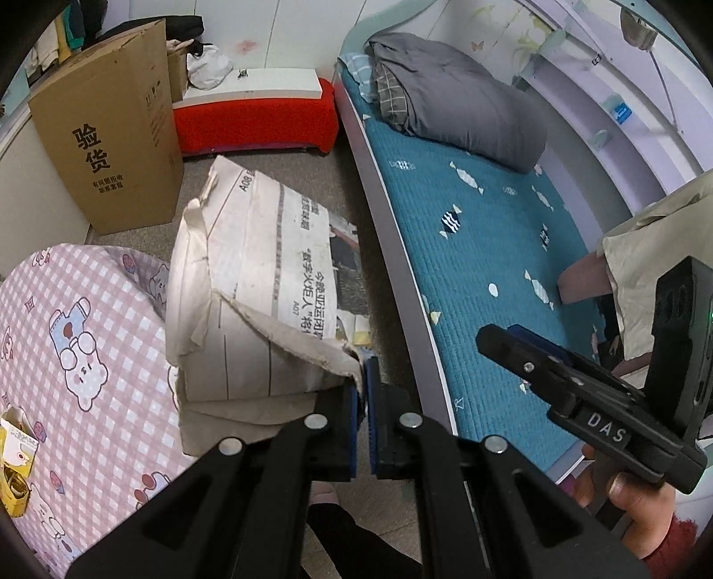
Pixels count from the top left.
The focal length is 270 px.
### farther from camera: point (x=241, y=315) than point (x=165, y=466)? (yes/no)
no

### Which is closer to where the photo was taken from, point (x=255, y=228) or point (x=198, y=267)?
point (x=198, y=267)

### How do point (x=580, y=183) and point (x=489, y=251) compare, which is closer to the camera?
point (x=489, y=251)

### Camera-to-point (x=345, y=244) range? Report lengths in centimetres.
16.3 cm

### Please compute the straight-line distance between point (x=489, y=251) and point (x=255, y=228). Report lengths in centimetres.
82.7 cm

